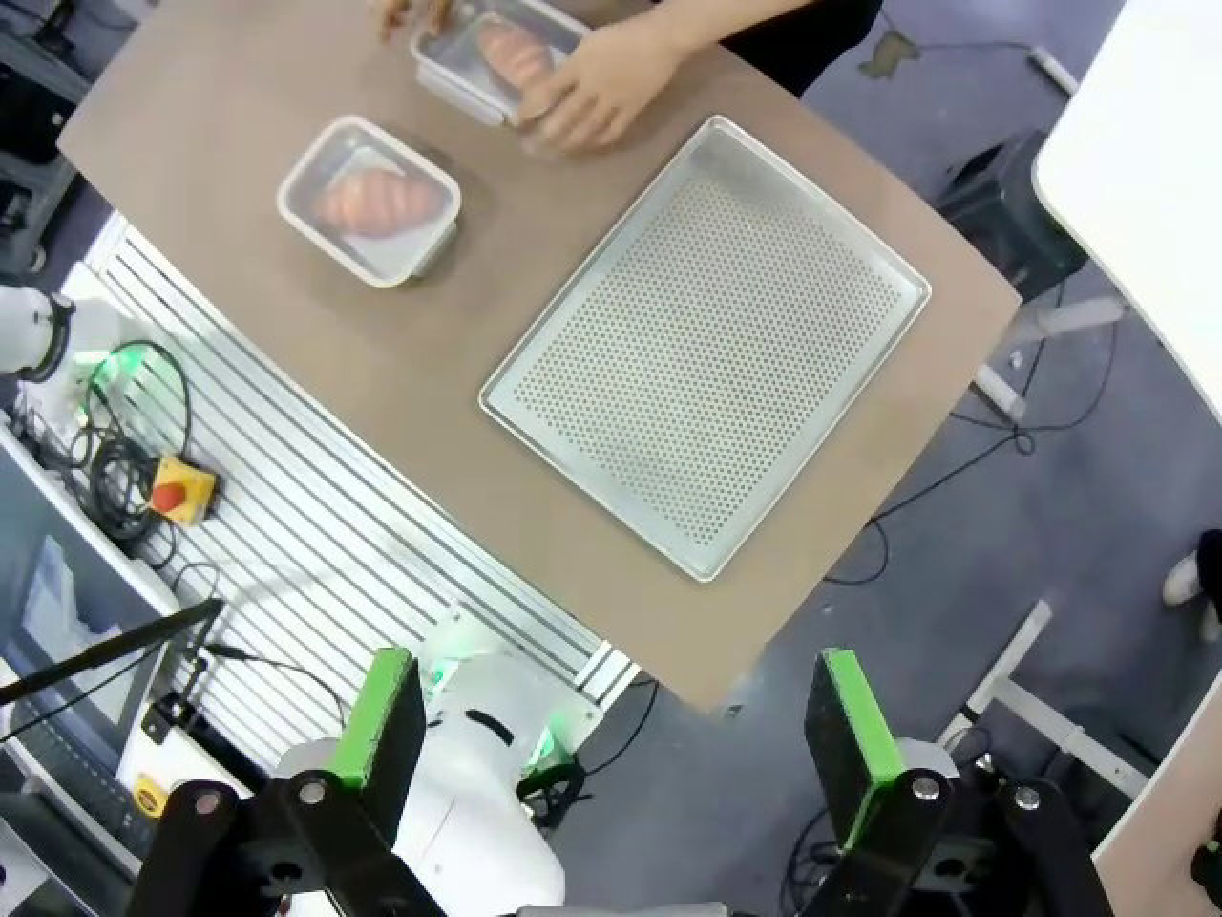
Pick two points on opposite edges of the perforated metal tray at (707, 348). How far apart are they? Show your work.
True size ≈ 30.6 cm
Opposite edges: (593, 252), (824, 438)
Size in the image = √((824 − 593)² + (438 − 252)²) = 297 px
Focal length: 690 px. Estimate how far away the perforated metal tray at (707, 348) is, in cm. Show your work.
Depth = focal length × true size ÷ size in the image = 690 × 30.6 ÷ 297 = 71.1 cm
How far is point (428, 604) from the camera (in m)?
0.855
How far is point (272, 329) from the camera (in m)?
0.704
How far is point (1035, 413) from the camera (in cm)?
157.2
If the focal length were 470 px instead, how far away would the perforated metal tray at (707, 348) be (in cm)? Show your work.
Depth = focal length × true size ÷ size in the image = 470 × 30.6 ÷ 297 = 48.4 cm
